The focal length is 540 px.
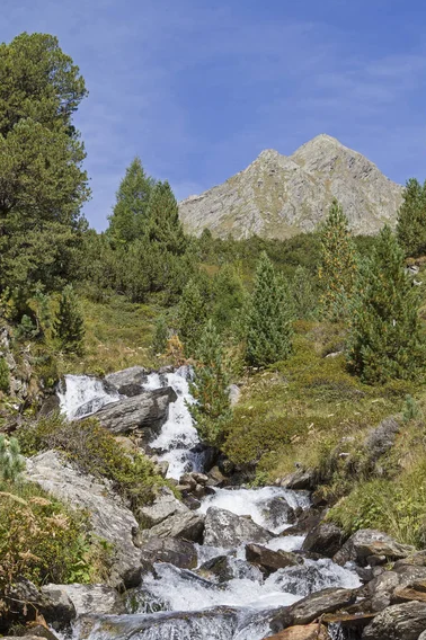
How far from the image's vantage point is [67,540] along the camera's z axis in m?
6.86

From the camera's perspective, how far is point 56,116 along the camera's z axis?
34581mm

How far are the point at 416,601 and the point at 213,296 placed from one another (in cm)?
2885

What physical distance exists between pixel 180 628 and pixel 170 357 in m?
19.4

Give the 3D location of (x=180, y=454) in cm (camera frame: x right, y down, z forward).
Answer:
(-105, 442, 1760)

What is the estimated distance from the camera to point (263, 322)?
75.2 feet

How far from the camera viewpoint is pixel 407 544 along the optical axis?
7482mm

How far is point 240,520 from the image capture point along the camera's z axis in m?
11.1

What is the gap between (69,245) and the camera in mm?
30423

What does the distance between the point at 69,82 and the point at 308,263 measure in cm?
3107

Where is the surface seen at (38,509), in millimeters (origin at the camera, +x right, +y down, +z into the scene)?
(-2278, 2485, 7024)

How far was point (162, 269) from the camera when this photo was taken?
39.5m

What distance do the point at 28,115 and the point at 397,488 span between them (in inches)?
1207

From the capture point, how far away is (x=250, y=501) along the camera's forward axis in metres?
13.2

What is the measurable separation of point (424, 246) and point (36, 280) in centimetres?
2445

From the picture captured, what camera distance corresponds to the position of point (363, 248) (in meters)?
52.7

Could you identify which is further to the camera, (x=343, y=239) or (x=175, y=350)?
(x=343, y=239)

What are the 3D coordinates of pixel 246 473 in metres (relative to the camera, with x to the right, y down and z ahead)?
(0.96, 4.46, 15.52)

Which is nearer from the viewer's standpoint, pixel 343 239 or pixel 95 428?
pixel 95 428

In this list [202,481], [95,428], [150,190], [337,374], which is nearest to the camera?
[95,428]

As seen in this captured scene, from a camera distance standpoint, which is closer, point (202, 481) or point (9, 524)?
point (9, 524)

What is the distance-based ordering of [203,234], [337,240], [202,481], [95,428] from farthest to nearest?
[203,234] → [337,240] → [202,481] → [95,428]

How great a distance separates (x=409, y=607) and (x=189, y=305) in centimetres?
2148
